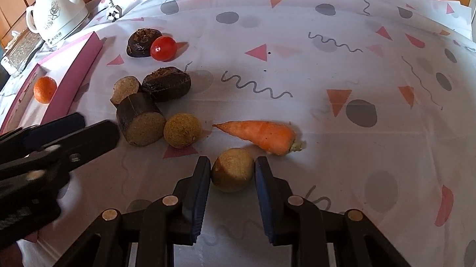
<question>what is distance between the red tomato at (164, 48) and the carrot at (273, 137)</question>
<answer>Straight-line distance, the red tomato at (164, 48) to the carrot at (273, 137): 15.1 centimetres.</answer>
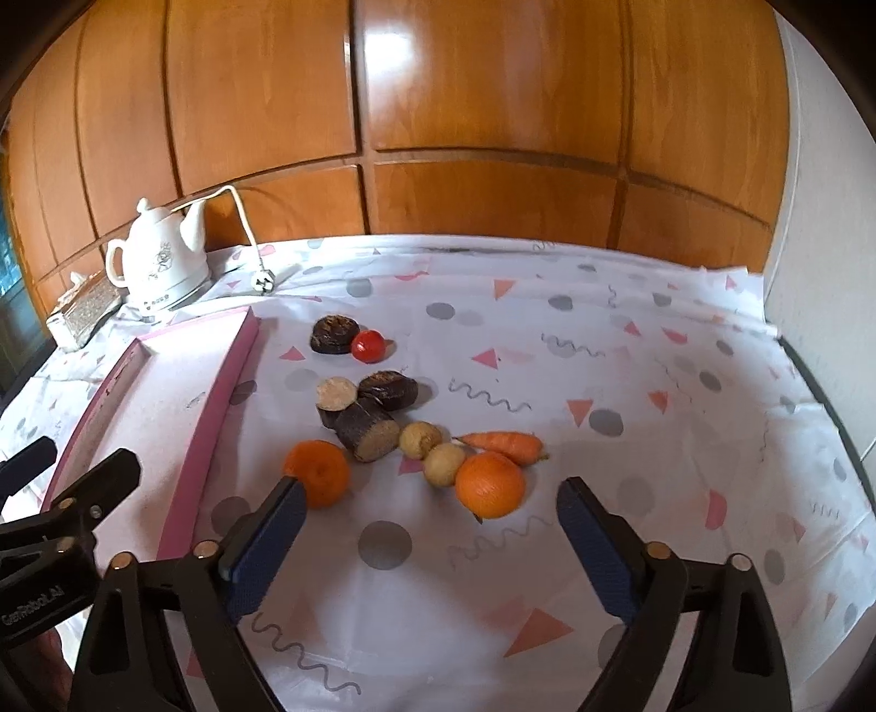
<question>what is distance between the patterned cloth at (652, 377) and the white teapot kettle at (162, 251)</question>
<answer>Straight-line distance, the patterned cloth at (652, 377) to the white teapot kettle at (162, 251): 63.4 centimetres.</answer>
